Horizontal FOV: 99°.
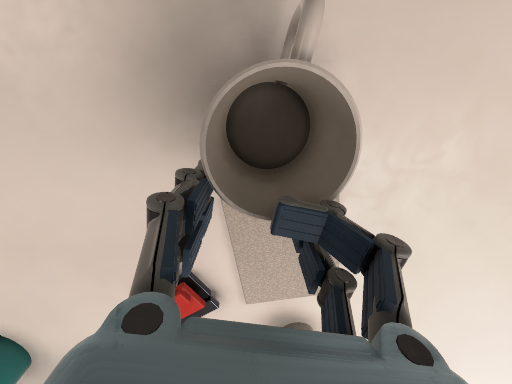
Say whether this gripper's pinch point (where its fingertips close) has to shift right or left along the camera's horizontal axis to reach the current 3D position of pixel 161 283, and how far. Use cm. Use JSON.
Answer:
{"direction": "left", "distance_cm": 2.7}

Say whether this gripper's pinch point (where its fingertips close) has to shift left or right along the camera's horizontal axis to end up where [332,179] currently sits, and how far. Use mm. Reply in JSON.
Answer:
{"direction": "right", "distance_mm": 46}

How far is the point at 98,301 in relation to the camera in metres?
0.279

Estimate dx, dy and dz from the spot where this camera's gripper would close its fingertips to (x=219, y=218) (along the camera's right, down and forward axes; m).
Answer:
(-0.040, 0.016, 0.086)

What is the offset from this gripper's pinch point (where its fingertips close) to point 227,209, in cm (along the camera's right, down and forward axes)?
(-3.0, 0.5, 7.5)

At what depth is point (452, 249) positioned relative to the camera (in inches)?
10.26

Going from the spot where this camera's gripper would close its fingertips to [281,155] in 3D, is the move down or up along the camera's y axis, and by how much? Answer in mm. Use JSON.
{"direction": "up", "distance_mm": 47}

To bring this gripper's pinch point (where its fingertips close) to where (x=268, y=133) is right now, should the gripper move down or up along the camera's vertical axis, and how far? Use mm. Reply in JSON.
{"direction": "up", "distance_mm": 65}

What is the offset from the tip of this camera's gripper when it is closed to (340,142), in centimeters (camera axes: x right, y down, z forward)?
(5.0, -4.3, -1.7)

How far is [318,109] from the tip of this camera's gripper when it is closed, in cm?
8.5

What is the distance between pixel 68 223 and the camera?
0.760 feet

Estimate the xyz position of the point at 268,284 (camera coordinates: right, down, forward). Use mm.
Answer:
(15, 113, 267)

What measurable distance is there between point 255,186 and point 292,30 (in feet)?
0.344

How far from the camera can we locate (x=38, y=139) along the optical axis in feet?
0.643

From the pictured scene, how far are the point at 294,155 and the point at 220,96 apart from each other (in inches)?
4.50

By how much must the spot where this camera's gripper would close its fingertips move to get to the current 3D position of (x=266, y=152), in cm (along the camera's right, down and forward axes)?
(0.9, -4.9, 5.2)

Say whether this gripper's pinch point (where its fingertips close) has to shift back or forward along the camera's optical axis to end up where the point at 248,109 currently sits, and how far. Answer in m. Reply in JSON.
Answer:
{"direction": "forward", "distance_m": 0.037}

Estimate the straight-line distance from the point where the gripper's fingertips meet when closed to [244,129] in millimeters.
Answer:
81

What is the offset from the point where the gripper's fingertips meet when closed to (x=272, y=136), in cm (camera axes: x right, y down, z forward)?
(1.4, -6.2, 4.6)

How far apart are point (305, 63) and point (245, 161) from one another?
0.115 m
